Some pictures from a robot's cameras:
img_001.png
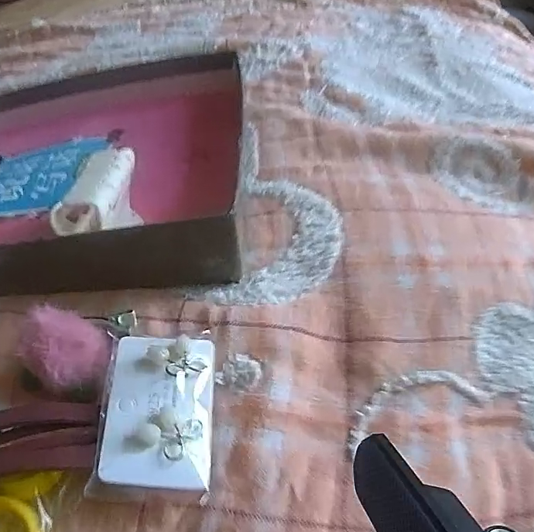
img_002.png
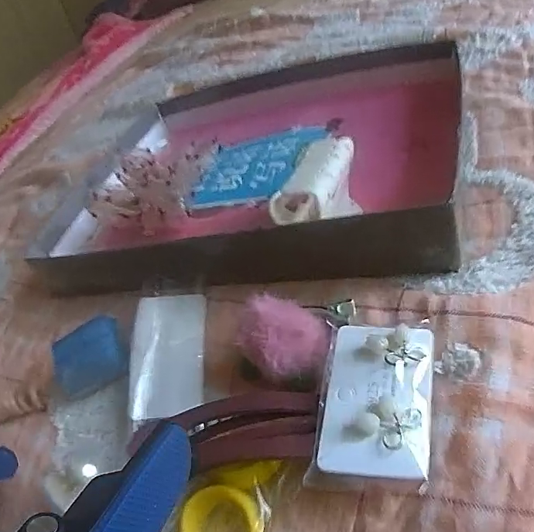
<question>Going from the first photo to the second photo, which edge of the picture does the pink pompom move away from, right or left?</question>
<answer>left</answer>
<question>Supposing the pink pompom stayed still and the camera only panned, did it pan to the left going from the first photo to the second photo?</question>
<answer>yes</answer>
